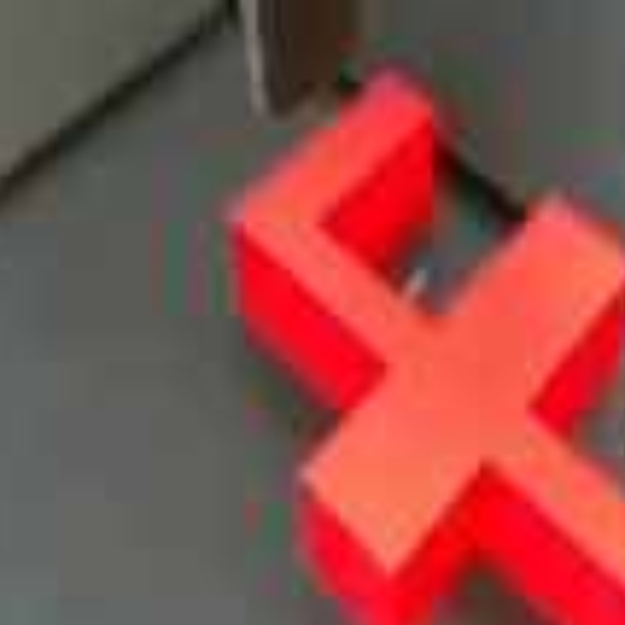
Say which is nearer to the lens: the spot at pixel (x=224, y=400) or the spot at pixel (x=213, y=213). Answer in a sentence. Answer: That would be the spot at pixel (x=224, y=400).
Say which is nearer to the lens: the spot at pixel (x=616, y=540) or the spot at pixel (x=446, y=172). Answer in a sentence. Answer: That would be the spot at pixel (x=616, y=540).
Say which is nearer to the lens: the spot at pixel (x=20, y=43) or the spot at pixel (x=569, y=493). Answer in a sentence. Answer: That would be the spot at pixel (x=569, y=493).
